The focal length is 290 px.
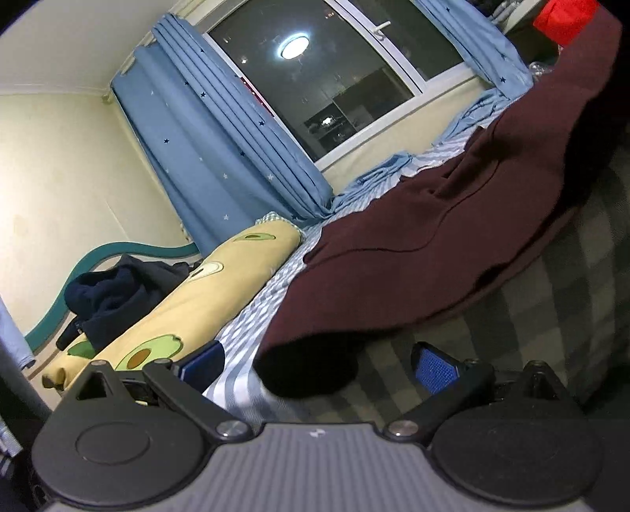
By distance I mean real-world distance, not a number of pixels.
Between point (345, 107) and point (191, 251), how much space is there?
1.343 m

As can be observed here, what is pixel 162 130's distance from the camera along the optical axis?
1599 mm

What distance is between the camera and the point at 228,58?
1559mm

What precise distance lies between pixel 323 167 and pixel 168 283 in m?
1.156

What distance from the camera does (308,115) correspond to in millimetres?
1651

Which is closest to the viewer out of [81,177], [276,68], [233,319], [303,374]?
[303,374]

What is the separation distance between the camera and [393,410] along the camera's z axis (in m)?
0.198

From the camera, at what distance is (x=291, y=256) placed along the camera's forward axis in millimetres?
958

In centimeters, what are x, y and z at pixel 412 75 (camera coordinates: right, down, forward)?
(55.5, -118.7, 139.0)

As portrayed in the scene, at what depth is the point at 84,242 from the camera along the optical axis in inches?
43.24

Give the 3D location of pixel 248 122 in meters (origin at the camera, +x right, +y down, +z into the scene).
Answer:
(-0.393, -0.829, 1.419)

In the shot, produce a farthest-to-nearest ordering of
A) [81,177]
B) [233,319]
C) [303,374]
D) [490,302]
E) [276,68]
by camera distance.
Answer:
[276,68] → [81,177] → [233,319] → [303,374] → [490,302]

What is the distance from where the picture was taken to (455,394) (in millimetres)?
72

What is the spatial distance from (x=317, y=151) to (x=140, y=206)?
3.874 feet

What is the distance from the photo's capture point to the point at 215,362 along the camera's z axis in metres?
0.123

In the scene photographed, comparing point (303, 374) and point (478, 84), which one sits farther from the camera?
point (478, 84)

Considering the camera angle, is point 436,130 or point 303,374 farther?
point 436,130

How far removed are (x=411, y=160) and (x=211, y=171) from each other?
1202 mm

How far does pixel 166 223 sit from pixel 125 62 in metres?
1.469

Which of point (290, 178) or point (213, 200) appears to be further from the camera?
point (213, 200)

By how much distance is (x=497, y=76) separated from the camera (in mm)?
1001

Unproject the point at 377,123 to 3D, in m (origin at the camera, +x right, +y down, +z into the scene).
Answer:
(0.329, -0.857, 1.495)

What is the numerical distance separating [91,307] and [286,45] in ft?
6.241
